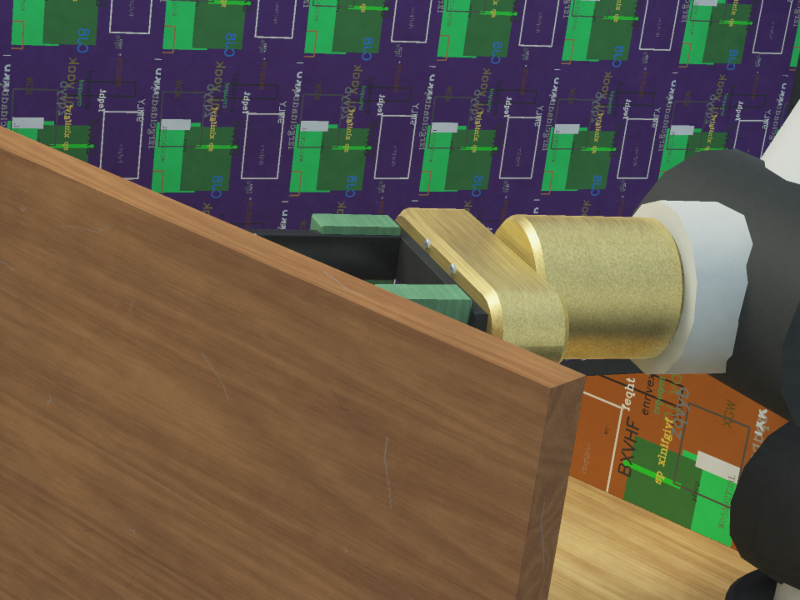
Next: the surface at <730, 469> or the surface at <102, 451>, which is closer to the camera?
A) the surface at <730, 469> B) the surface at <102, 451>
B
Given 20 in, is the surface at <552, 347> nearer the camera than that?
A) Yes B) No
B
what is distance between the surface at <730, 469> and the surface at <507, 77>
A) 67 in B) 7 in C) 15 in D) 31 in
C
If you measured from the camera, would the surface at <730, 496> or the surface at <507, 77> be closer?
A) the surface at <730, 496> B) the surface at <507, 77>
B
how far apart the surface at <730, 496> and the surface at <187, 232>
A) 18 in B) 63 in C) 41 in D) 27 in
D
